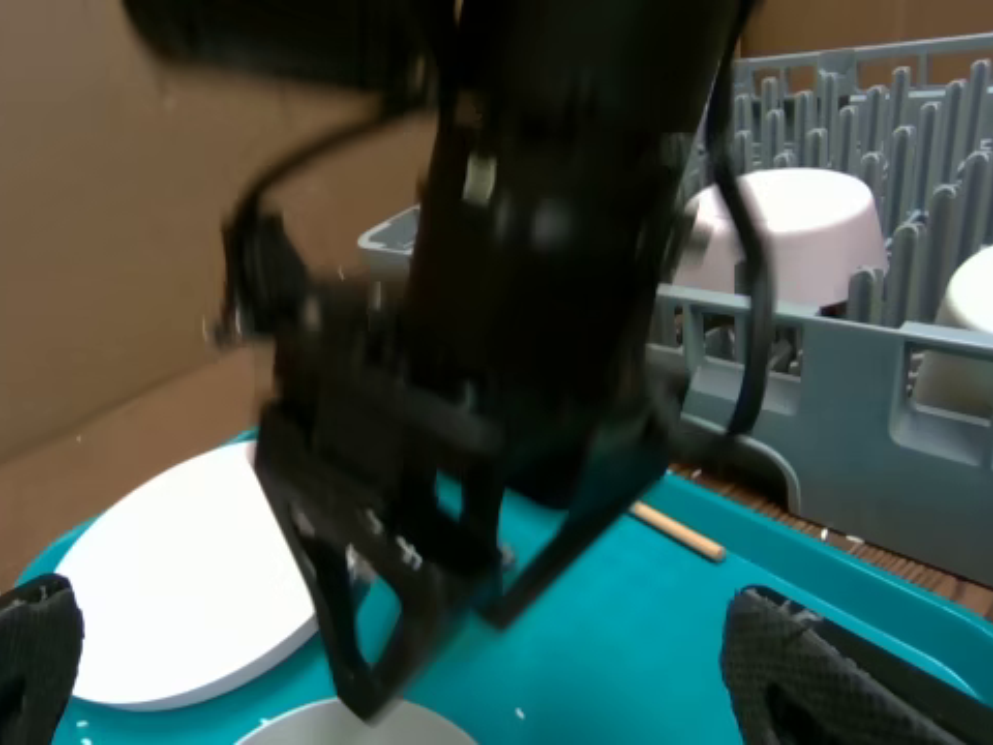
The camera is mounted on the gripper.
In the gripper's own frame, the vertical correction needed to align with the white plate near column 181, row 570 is 18.7 cm down.
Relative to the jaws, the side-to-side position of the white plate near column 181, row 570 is 12.4 cm to the left.
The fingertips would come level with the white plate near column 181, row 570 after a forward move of 21.3 cm.
